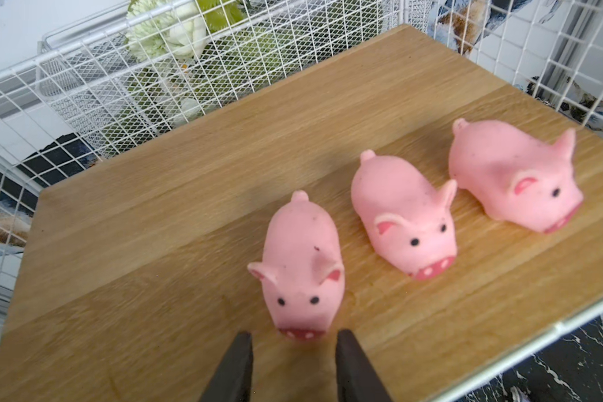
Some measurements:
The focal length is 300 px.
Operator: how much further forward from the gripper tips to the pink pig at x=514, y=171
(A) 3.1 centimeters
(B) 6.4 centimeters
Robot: A
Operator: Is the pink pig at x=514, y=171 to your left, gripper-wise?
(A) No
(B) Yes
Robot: A
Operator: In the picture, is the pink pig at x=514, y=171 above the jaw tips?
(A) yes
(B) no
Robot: A
